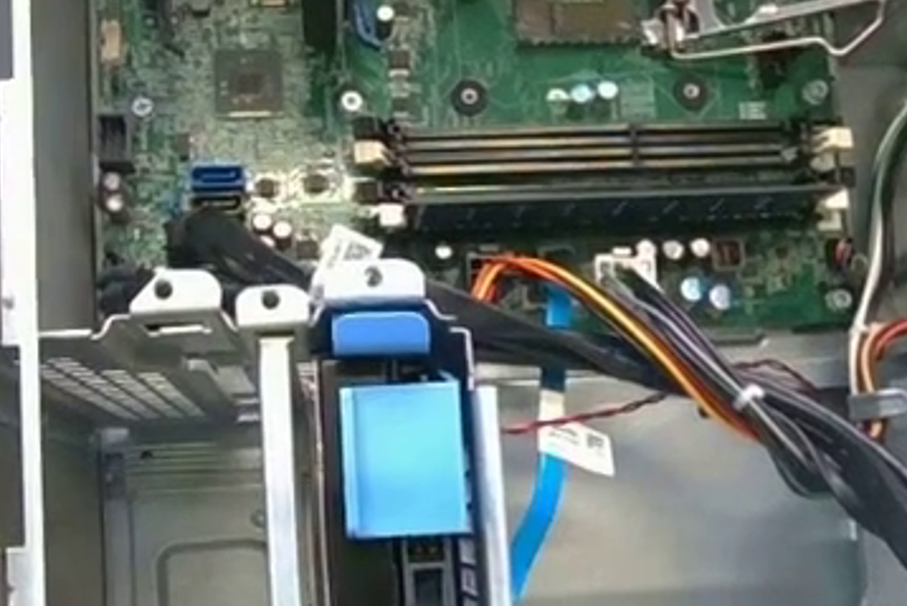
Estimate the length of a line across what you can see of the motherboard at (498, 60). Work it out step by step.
Real size ≈ 24.2 cm
Edge pixels: (97, 60), (832, 60)
Size in the image = 832 - 97 = 735 px
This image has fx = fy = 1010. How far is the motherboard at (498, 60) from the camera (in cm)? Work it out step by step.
Distance = focal length × real size / size in the image = 1010 × 24.2 / 735 = 33.3 cm
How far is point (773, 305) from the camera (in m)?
0.33
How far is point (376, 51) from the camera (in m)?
0.33
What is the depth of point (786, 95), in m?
0.34
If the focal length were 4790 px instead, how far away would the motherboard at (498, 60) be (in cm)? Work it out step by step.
Distance = focal length × real size / size in the image = 4790 × 24.2 / 735 = 157.7 cm
